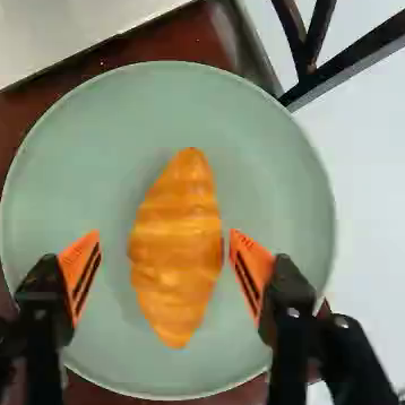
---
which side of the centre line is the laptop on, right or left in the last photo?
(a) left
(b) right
a
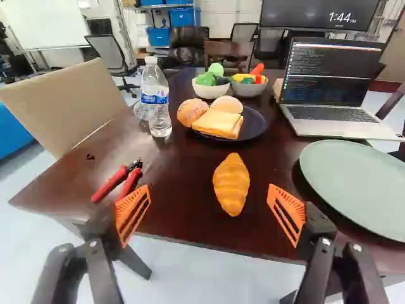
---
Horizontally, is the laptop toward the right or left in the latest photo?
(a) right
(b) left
a
